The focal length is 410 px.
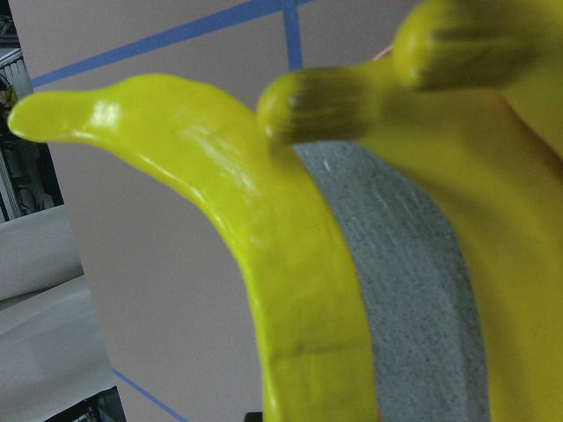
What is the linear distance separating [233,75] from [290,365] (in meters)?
0.21

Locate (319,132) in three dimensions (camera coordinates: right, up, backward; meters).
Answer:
(0.009, 0.019, -0.096)

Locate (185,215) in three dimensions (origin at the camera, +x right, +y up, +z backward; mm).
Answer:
(-83, -3, -350)

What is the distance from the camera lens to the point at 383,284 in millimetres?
172

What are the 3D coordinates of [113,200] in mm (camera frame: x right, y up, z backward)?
(-177, 12, -431)

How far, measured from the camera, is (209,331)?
381mm

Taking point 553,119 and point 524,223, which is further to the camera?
point 524,223

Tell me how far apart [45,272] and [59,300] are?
81mm

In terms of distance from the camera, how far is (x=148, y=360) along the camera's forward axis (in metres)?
0.49

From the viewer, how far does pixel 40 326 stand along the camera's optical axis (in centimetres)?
102.7

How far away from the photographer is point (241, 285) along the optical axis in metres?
0.33

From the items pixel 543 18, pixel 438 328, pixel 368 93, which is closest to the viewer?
pixel 543 18

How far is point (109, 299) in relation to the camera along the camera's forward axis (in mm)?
517

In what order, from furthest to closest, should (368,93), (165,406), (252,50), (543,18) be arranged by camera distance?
(165,406) > (252,50) > (368,93) > (543,18)

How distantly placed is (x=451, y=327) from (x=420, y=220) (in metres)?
0.05

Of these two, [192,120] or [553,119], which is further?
[192,120]

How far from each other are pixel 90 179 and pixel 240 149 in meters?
0.39

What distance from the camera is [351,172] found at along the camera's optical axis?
0.17 metres

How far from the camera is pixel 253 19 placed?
0.791 feet

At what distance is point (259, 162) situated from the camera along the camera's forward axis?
0.12 meters

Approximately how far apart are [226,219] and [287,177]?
0.069 ft

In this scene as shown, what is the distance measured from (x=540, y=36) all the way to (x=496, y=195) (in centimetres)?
4.9

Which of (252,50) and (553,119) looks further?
(252,50)
